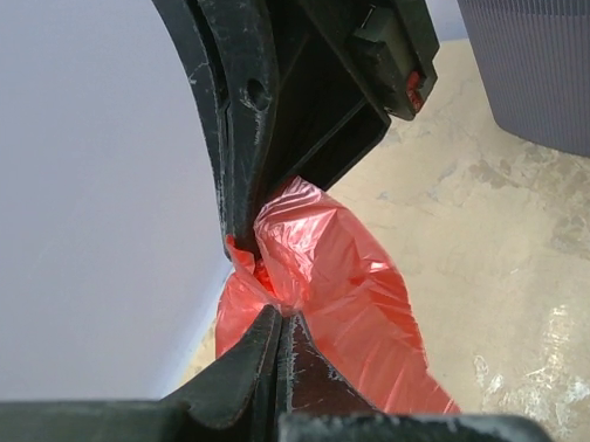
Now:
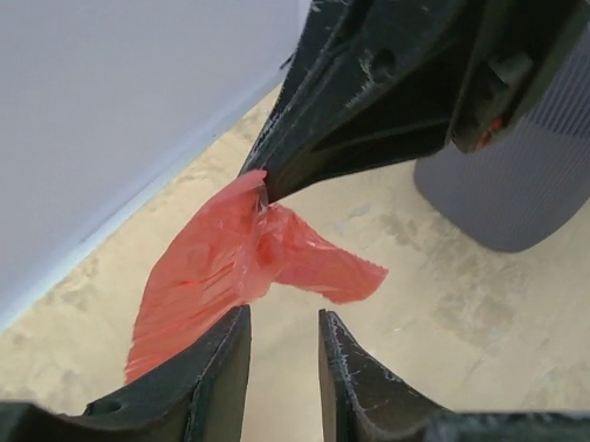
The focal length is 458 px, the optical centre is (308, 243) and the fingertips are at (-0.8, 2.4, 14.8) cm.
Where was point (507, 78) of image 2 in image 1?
[380, 37]
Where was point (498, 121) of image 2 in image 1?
[413, 75]
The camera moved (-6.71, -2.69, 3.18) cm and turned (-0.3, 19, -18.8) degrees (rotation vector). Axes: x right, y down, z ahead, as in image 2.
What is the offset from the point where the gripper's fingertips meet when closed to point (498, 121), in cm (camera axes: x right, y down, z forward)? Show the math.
Match in image 1: (413, 75)
Lens distortion: small
With the camera's turn undone = (413, 75) rotated by (0.3, -19, 18.8) degrees = (309, 96)
Shift in x = 309 − 498 = -189 px
Pixels from centre = 309 − 308 = 1 px
Depth = (focal length × move right − pixels from centre × move ahead) / shift = (458 × (-6.71) − 1 × 3.18) / (-189) = (-3073.18 − 3.18) / (-189) = -3076.36 / (-189) = 16.3 cm
Right of the camera = (x − centre x) × depth / focal length = (498 − 308) × 16.3 / 458 = 6.8 cm
Down from the camera = (y − centre y) × depth / focal length = (121 − 243) × 16.3 / 458 = -4.3 cm
Offset = (right, down, depth) − fingertips = (6.8, -4.3, 16.3) − (-0.8, 2.4, 14.8) = (7.6, -6.7, 1.5) cm
Between the fingers? no
